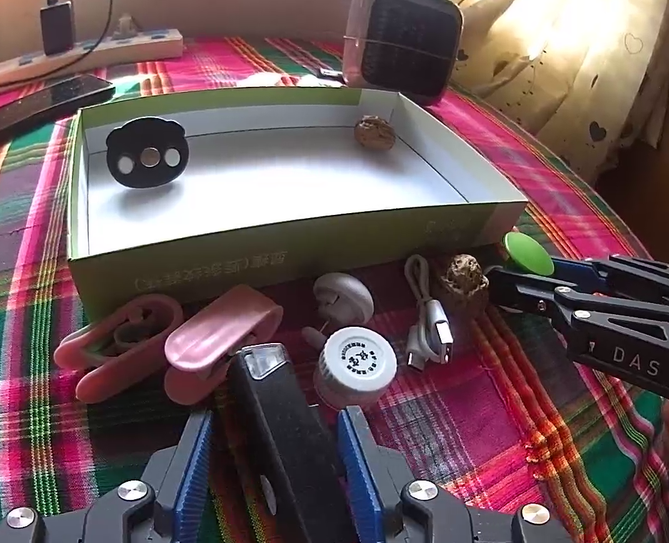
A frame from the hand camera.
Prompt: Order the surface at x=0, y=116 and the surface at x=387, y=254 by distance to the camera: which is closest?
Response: the surface at x=387, y=254

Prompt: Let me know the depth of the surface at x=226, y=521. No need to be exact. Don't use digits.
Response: ninety-seven millimetres

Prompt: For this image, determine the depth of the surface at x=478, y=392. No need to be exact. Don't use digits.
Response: one hundred fifty-five millimetres

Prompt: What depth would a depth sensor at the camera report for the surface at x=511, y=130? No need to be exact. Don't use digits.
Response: four hundred sixty millimetres

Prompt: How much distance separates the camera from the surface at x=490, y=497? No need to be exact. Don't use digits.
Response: one hundred twenty-two millimetres

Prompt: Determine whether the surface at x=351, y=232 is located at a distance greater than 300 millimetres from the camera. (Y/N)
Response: N

